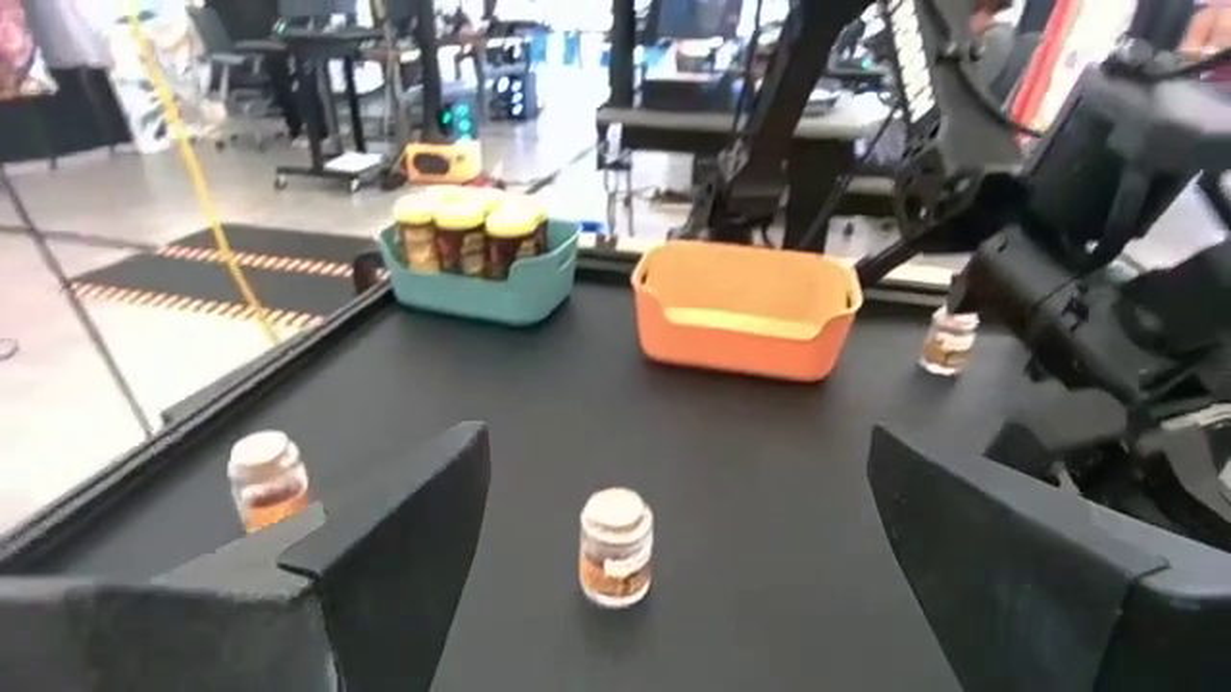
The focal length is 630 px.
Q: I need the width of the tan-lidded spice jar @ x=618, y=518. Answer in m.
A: Something like 0.039 m.
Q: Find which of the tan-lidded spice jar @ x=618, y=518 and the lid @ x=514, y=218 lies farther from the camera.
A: The lid.
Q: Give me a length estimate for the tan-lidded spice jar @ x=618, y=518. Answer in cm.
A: Best guess, 6.6 cm.
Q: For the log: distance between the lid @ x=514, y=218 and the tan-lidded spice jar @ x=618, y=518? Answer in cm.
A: Roughly 39.3 cm in a straight line.
